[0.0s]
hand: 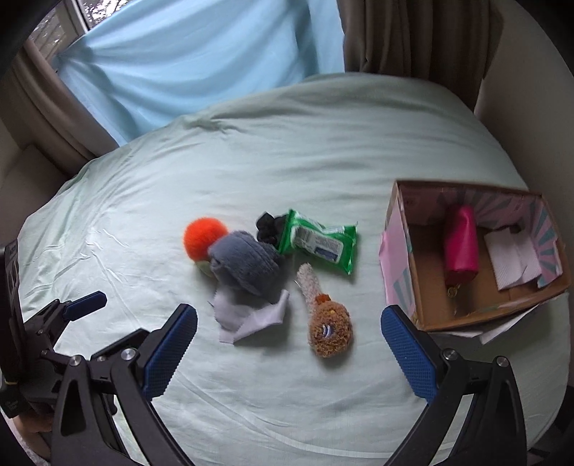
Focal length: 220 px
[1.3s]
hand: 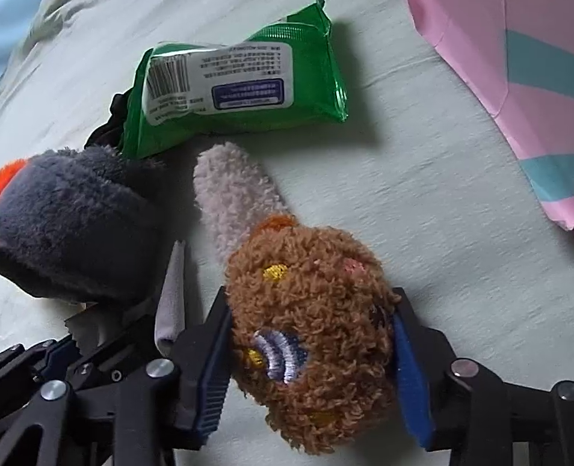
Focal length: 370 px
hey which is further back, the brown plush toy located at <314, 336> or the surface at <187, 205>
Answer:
surface at <187, 205>
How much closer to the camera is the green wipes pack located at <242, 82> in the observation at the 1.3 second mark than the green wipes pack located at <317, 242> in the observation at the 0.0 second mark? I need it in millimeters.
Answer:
147
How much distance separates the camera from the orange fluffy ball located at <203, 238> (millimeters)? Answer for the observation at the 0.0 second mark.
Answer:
300
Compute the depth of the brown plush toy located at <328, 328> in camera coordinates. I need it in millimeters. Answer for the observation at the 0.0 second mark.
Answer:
238
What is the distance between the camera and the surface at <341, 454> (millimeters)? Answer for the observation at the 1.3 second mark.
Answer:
117
